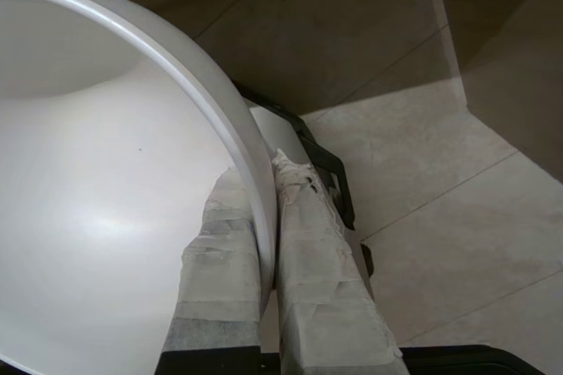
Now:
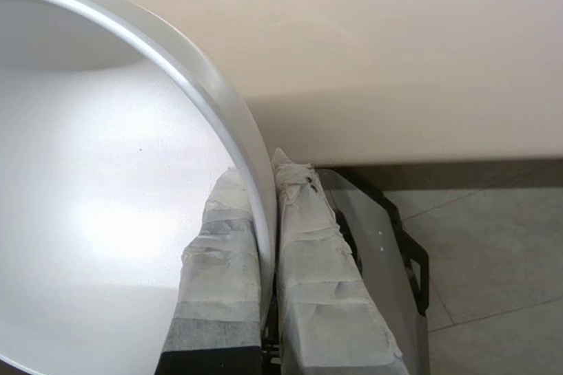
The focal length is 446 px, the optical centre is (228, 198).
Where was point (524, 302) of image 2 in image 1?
[397, 213]
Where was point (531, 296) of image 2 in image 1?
[403, 206]
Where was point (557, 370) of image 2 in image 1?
[443, 274]
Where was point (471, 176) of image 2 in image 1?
[319, 96]
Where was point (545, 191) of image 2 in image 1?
[388, 97]
